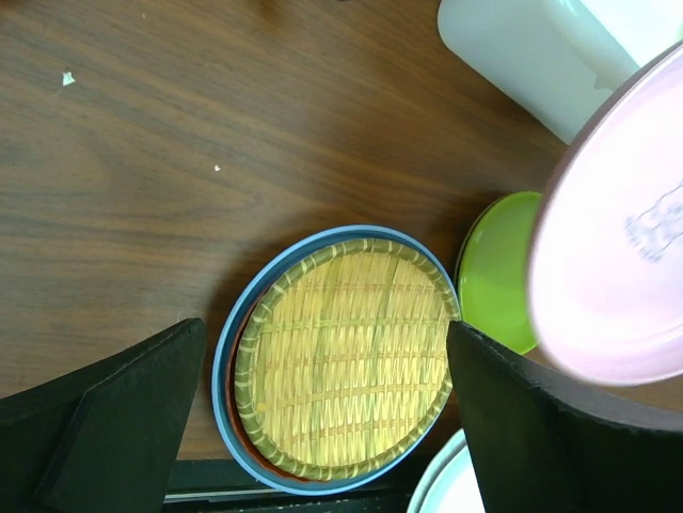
> How far must the jaws travel forward to reach the level of the blue plate located at 318,241?
[a] 10.7 cm [b] 16.1 cm [c] 7.2 cm
a
> Along the gripper's pointing direction, how far is the fingertip plane from the green plate located at 492,269?
[a] 23.1 cm [b] 10.9 cm [c] 15.9 cm
c
> do i go right to grab the green plate located at 492,269?
[a] No [b] Yes
b
> In the direction the gripper is pointing, how far off is the pink plate located at 605,255?
[a] 4.4 cm [b] 6.4 cm
b
> Compute the distance along the gripper's forward axis from the finger tips to the gold woven plate located at 343,379.
[a] 5.7 cm [b] 3.3 cm
a
> Is the blue plate located at 318,241 within 5 cm of the gripper's line of approach?
[a] Yes [b] No
b
> can u tell if the pink plate located at 605,255 is left or right of gripper
[a] right [b] left
a
